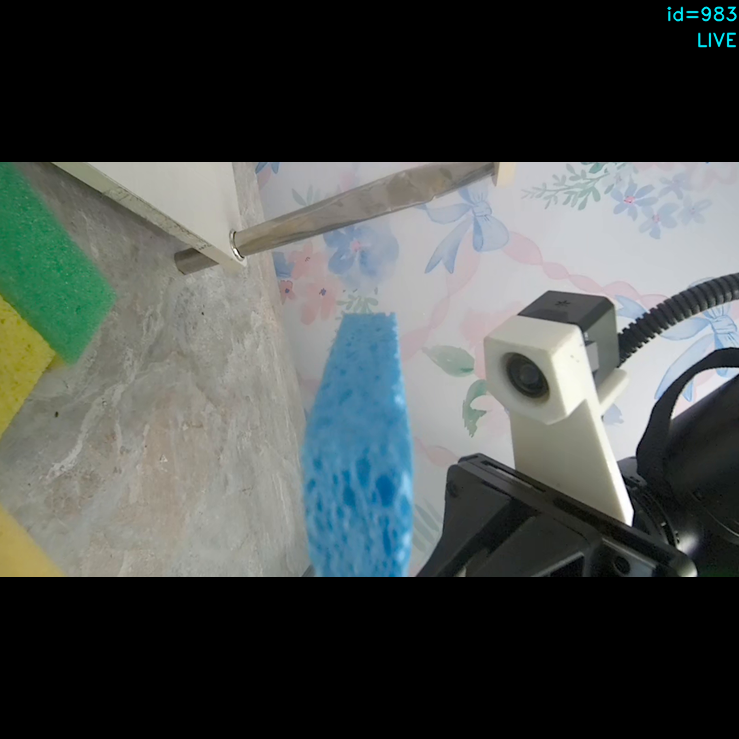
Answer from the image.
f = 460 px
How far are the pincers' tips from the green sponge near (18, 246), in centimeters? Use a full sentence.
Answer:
The distance from the fingertips to the green sponge near (18, 246) is 28.5 cm.
